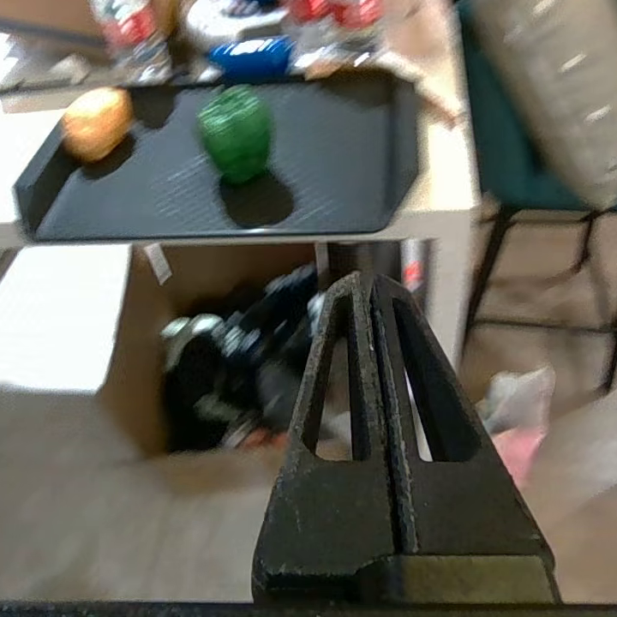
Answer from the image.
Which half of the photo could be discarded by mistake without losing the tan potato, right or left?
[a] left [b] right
[b]
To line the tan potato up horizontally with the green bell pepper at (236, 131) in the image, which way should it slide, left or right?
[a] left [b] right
[b]
